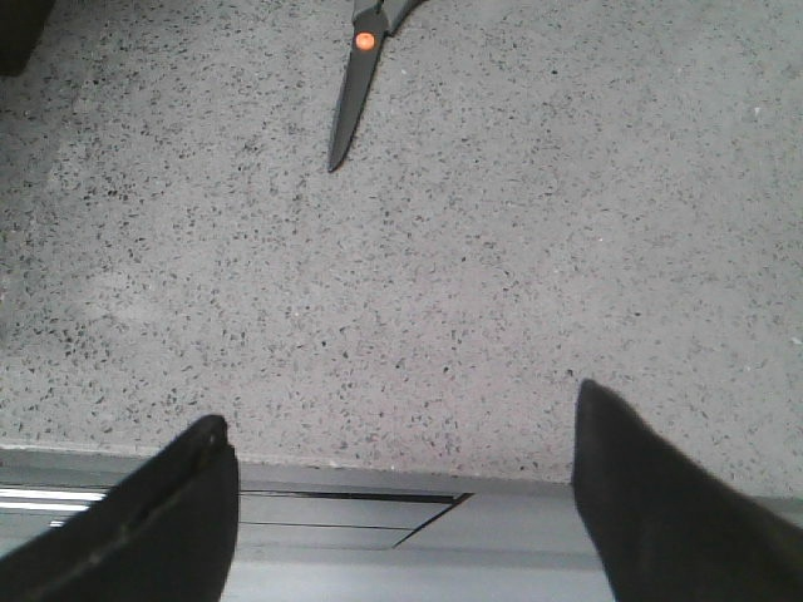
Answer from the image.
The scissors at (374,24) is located 272 millimeters from the end effector's fingertips.
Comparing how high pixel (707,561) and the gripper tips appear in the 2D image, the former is lower.
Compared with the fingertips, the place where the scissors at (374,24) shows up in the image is higher.
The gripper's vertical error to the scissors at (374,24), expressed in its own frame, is 85 millimeters up.
